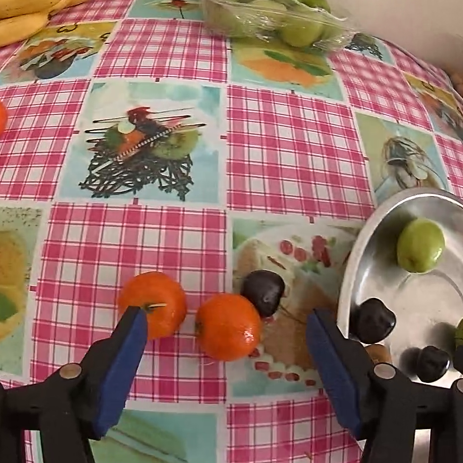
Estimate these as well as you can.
Q: The tangerine at pixel (227, 319) — how wide is it in reality? In millimetres, please.
A: Around 33 mm.
Q: how far away is the tangerine at pixel (227, 319) from the camera in this shot
In millimetres, please.
A: Around 145 mm.
